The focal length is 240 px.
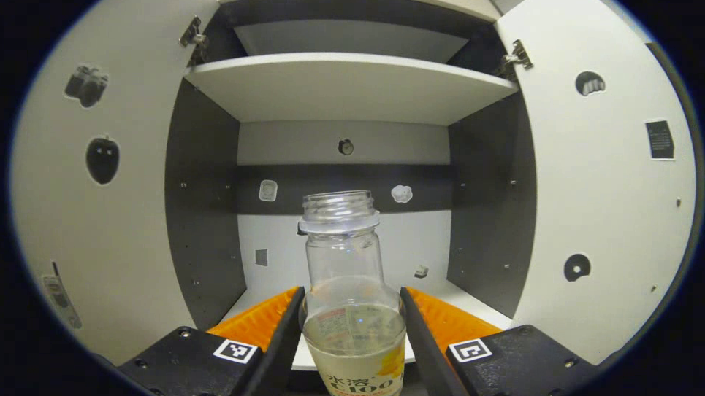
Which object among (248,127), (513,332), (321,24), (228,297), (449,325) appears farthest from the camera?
(248,127)

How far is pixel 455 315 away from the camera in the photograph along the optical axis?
0.10 m

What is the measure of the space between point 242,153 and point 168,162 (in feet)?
0.82

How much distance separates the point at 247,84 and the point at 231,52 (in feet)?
0.47

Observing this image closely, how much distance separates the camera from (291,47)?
39.1 cm

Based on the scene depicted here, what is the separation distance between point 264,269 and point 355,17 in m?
0.59

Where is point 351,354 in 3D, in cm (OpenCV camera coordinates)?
(0.0, 9.7, 10.0)

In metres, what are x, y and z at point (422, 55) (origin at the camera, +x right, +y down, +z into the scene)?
(0.162, -0.368, 0.424)

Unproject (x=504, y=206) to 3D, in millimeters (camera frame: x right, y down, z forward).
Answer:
(251, 18, 328)

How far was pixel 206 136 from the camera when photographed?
1.004ft

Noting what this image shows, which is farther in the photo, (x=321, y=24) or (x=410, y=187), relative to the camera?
(x=410, y=187)

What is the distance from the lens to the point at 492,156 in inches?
13.99

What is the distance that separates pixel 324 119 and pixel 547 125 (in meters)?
0.42

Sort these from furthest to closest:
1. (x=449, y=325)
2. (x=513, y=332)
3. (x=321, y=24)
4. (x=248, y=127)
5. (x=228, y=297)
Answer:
(x=248, y=127) → (x=228, y=297) → (x=321, y=24) → (x=449, y=325) → (x=513, y=332)

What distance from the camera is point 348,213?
10.7 centimetres

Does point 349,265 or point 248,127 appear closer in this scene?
point 349,265

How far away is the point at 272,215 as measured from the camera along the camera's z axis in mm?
456

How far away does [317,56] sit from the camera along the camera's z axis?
0.764 ft

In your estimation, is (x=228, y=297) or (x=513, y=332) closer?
(x=513, y=332)

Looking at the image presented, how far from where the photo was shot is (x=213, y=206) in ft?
1.13

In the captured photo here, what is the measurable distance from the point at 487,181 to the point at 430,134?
0.626 feet

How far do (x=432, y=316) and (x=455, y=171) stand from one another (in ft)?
1.46

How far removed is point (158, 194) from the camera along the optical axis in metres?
0.18
